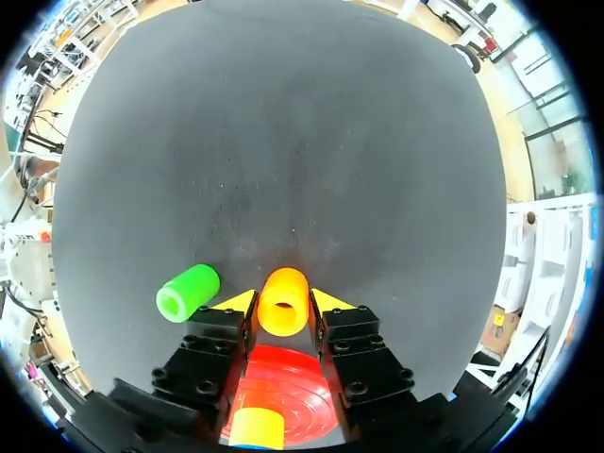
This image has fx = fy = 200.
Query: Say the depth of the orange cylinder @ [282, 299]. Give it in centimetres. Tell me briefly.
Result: The camera is 9.2 centimeters from the orange cylinder @ [282, 299].
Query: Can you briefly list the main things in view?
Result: Black gripper, green cylinder, yellow-orange cylinders, red round object, dark table, white shelves
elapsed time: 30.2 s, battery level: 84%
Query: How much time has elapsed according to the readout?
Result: The elapsed time is 30.2 s.
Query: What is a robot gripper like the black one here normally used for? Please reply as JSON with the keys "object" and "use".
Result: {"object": "robot gripper", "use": "grasping and moving objects"}
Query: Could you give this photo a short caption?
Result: Robot gripper above a dark tabletop
